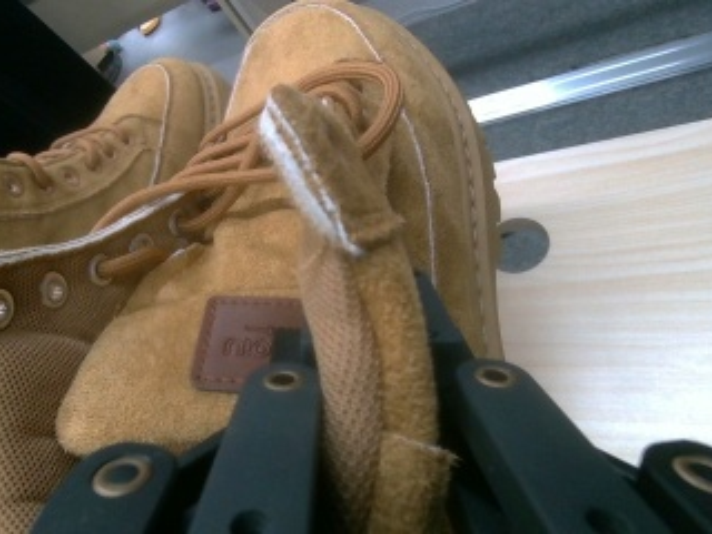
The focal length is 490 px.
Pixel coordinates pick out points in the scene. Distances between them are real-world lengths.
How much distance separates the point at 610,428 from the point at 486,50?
1.020m

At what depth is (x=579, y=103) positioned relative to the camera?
0.946 m

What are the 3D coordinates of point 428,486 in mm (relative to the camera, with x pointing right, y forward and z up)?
(10, 66, -30)

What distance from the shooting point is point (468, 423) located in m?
0.069

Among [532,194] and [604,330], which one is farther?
[532,194]

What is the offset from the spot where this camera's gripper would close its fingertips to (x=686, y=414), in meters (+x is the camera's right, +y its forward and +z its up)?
(0.198, 0.193, -0.082)

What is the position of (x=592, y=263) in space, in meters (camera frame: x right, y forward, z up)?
(0.169, 0.362, 0.002)

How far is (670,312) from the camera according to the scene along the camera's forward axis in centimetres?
33.0

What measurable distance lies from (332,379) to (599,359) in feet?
1.041

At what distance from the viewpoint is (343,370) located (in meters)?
0.072

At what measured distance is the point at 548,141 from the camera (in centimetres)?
94.3

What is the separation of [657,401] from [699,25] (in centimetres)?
90.9

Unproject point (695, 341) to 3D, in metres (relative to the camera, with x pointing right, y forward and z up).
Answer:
(0.210, 0.318, -0.046)

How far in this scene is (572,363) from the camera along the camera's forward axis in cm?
34.4

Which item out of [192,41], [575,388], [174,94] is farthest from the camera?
[192,41]

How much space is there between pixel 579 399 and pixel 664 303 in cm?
8.3

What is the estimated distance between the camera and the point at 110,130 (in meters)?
0.251

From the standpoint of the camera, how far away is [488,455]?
6.2 centimetres

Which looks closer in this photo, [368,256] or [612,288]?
[368,256]

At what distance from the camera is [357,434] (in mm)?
68

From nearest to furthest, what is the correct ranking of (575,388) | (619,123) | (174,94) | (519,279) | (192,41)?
1. (174,94)
2. (575,388)
3. (519,279)
4. (619,123)
5. (192,41)

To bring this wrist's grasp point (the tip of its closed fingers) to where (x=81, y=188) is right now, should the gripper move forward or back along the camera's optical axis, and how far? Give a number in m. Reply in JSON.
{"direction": "forward", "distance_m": 0.104}

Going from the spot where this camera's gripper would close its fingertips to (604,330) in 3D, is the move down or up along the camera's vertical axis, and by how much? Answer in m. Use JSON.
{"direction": "down", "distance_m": 0.037}

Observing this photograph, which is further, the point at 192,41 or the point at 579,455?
the point at 192,41

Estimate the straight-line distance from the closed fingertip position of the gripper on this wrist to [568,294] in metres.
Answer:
0.293

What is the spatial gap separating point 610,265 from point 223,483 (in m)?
0.361

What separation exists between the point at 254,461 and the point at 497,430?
0.100 ft
